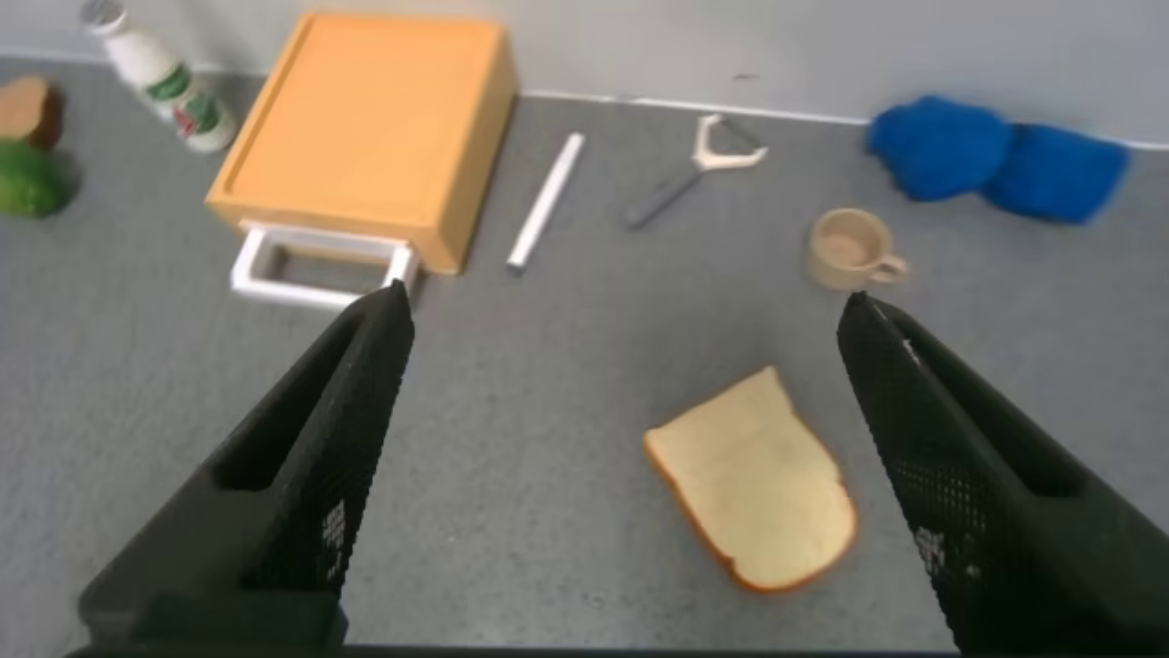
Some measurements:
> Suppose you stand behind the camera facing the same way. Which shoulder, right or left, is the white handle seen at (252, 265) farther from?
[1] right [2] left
[1] right
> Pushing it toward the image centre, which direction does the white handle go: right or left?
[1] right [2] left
[1] right
